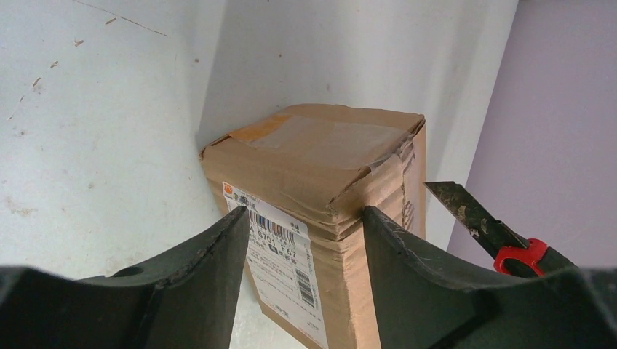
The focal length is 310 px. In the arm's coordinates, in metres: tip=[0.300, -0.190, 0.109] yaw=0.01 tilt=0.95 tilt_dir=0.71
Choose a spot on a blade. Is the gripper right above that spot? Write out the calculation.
Blade: at (466, 207)
Where the gripper would land: (305, 212)
Gap right in the image ≈ 0.060 m
Gap up in the image ≈ -0.001 m
Image right, in the arm's axes = (cos(yaw), sin(yaw)) = (cos(0.01), sin(0.01)) = (1.000, 0.010)
Image up, in the arm's axes = (-sin(yaw), cos(yaw)) = (-0.010, 1.000)
Move = gap right × image right + gap up × image up = 0.060 × (1.000, 0.010) + (-0.001) × (-0.010, 1.000) = (0.060, 0.000) m
Goal = tip + move = (0.300, -0.190) + (0.060, 0.000) = (0.360, -0.190) m
Distance to move = √(0.060² + 0.000²) = 0.060 m
Lined up (within 0.02 m)? 0.060 ≥ 0.02, so no
